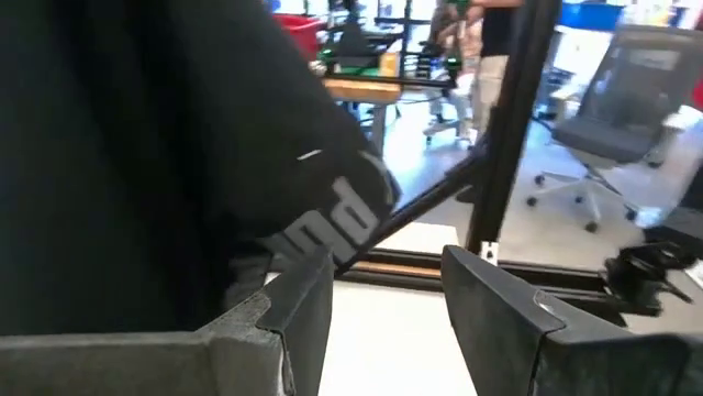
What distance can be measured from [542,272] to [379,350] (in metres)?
0.294

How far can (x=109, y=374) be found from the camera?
36 mm

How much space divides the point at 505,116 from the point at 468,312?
15.84 inches

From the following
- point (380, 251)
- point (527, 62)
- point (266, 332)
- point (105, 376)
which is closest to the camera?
point (105, 376)

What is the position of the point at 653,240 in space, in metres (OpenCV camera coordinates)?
(0.404, 0.053, 0.477)

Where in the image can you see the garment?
[143,165]

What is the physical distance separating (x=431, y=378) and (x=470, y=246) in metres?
0.187

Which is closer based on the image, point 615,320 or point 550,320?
point 550,320

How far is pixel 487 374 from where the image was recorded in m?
0.078

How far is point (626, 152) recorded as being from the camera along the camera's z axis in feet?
6.317

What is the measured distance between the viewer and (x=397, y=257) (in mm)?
611

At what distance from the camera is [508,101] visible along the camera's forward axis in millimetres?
427

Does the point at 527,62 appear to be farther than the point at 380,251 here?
No

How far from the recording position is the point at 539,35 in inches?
15.41

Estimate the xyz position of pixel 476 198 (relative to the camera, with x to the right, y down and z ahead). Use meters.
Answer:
(0.167, -0.004, 0.488)

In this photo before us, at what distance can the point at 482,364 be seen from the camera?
8.0cm

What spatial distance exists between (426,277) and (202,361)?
1.861 feet

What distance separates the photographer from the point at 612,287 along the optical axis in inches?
21.29
